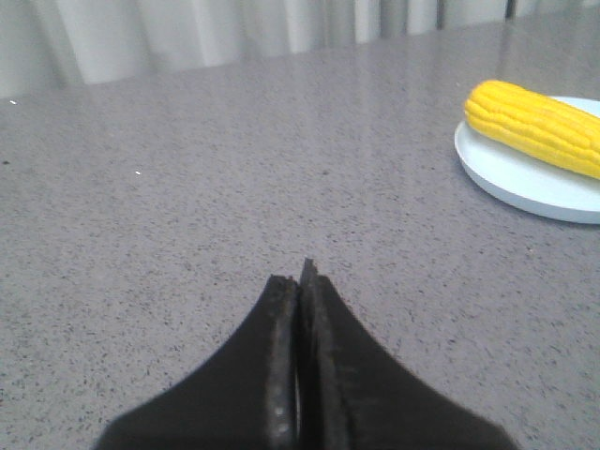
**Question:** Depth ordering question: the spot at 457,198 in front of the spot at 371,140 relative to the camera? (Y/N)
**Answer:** Y

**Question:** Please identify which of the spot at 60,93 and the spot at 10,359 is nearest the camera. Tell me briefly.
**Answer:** That would be the spot at 10,359.

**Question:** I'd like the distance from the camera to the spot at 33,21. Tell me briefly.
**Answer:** Close to 25.2 inches.

